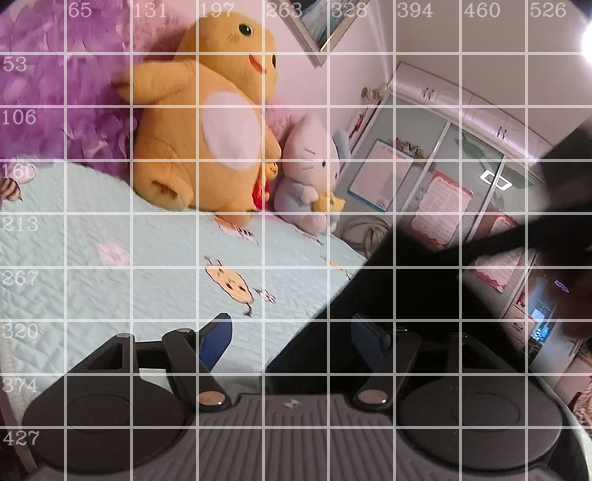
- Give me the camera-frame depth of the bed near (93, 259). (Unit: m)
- 0.25 metres
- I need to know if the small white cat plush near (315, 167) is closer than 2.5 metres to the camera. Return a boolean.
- true
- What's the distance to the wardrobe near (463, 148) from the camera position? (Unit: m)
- 2.04 metres
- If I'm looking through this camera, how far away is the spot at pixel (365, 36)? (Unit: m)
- 1.50 metres
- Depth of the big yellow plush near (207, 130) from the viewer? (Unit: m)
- 0.54 metres
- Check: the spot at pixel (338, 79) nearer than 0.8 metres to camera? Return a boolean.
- false
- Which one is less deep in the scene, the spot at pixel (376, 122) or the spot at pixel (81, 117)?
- the spot at pixel (81, 117)
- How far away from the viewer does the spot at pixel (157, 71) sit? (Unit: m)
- 0.42 metres
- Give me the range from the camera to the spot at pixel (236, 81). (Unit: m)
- 0.59 metres
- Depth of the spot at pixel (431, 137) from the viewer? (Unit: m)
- 2.15 metres
